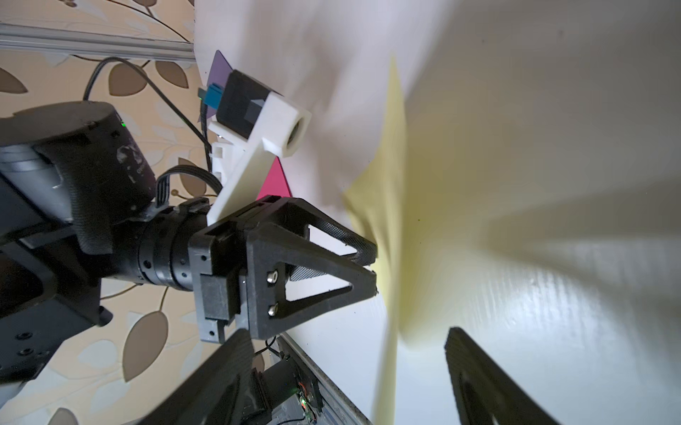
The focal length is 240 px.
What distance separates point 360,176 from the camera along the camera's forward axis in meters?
0.179

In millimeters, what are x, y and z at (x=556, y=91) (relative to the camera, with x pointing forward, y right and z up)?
(84, 75, 39)

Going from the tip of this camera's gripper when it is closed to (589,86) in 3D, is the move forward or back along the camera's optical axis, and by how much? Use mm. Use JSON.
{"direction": "back", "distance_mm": 18}

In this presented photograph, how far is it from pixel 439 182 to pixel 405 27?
7.6 centimetres

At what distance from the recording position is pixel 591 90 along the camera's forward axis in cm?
7.7

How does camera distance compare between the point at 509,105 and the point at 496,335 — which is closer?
the point at 509,105

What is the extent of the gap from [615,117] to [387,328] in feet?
0.589

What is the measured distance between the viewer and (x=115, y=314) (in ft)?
1.924

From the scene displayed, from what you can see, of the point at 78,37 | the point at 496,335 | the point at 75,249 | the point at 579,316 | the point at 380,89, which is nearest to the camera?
the point at 579,316

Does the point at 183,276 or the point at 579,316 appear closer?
the point at 579,316

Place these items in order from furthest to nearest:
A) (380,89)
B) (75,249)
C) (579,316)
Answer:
(75,249)
(380,89)
(579,316)

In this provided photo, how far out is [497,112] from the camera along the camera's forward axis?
0.099 m

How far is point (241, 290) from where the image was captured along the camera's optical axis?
141 mm

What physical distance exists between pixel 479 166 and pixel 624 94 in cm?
4.7

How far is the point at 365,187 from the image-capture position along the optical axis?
17.8cm

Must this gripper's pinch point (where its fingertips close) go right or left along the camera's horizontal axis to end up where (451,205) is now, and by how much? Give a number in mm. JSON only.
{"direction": "right", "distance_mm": 56}

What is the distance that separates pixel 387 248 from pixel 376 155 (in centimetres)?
6.3

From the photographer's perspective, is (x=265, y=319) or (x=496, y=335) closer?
(x=496, y=335)

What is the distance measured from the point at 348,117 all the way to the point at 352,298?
11.7 centimetres

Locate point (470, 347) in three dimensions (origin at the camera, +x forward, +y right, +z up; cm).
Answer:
(8.2, 4.4, -4.5)

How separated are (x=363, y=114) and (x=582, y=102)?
0.108 meters

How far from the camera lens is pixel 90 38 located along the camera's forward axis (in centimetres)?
57.0

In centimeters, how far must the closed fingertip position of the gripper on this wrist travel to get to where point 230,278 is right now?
7.7

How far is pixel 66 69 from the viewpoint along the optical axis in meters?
0.574

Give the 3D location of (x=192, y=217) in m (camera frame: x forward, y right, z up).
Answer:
(0.170, -0.109, -0.005)

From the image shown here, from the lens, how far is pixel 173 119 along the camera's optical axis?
0.682 m

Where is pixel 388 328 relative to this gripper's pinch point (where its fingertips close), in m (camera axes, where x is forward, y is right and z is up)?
(0.102, 0.036, -0.041)
